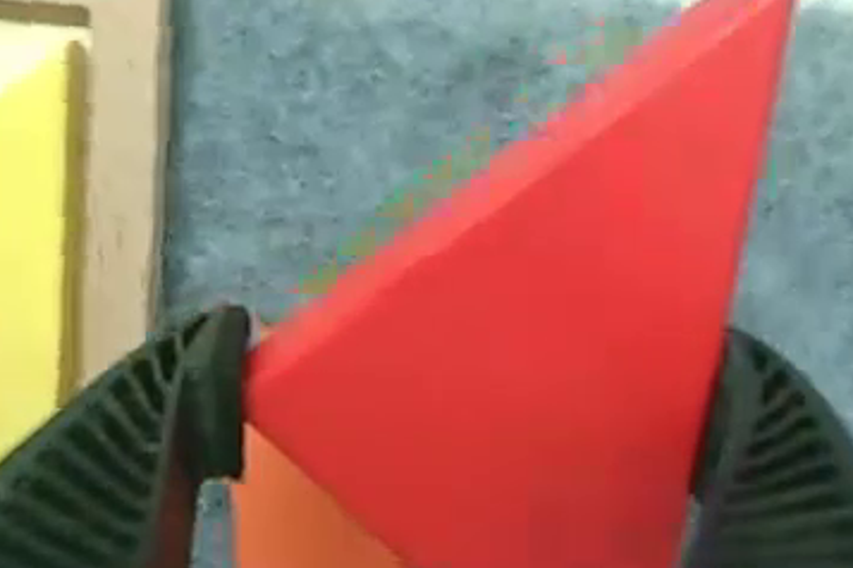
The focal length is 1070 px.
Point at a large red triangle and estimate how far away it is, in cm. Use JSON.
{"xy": [553, 309], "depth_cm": 10.9}
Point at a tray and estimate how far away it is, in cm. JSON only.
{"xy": [127, 142], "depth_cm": 14.5}
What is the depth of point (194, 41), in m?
0.15
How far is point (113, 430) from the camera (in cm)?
10.0
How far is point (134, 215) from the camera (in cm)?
14.7
